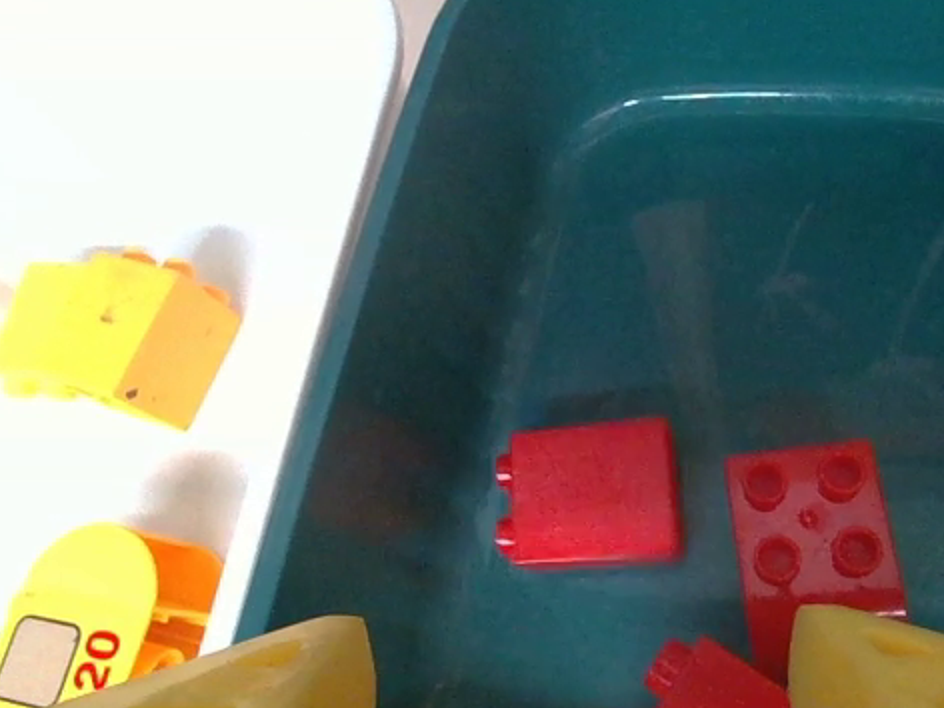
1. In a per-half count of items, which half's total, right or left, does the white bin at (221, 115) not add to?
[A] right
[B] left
A
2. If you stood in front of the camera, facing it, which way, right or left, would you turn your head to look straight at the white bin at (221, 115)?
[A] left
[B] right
B
